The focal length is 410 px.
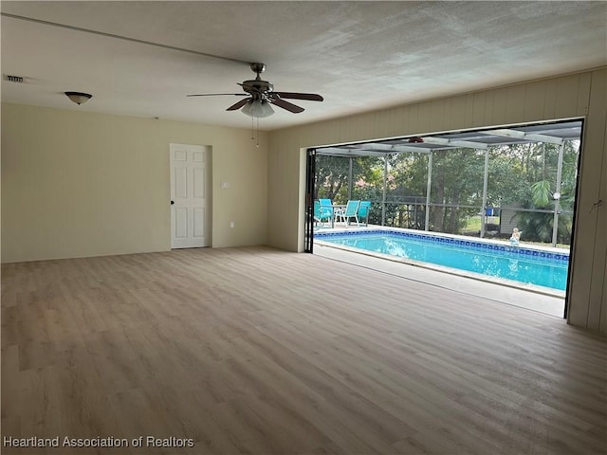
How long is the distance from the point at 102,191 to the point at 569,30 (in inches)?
263

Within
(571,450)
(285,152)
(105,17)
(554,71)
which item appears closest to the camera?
(571,450)

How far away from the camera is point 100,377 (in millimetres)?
2678

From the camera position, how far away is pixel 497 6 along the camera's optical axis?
2.54m

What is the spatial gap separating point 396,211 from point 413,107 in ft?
24.0

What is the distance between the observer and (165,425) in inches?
85.5

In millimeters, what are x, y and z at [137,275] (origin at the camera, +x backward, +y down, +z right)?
(-5613, 659, -2277)

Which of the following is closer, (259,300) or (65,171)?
(259,300)

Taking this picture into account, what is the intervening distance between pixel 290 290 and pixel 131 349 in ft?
7.11

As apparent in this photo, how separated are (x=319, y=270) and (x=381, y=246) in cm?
414

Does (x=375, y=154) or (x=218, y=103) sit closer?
(x=218, y=103)

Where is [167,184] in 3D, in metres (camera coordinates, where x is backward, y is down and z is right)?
(-7.52, -0.80, -2.51)

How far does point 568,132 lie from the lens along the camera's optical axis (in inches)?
304

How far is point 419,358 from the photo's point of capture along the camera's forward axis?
3.04 metres

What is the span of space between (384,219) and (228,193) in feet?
19.5

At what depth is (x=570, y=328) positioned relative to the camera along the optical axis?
381 centimetres

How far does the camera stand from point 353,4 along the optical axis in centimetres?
257

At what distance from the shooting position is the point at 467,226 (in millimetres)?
11164

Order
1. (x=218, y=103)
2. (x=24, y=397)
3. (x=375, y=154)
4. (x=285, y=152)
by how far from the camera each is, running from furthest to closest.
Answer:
(x=375, y=154), (x=285, y=152), (x=218, y=103), (x=24, y=397)

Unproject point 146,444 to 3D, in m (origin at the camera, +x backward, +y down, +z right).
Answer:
(-2.02, 1.07, -0.78)

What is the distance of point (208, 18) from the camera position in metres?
2.82

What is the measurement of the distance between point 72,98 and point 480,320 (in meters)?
5.49

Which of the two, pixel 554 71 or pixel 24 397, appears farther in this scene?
pixel 554 71
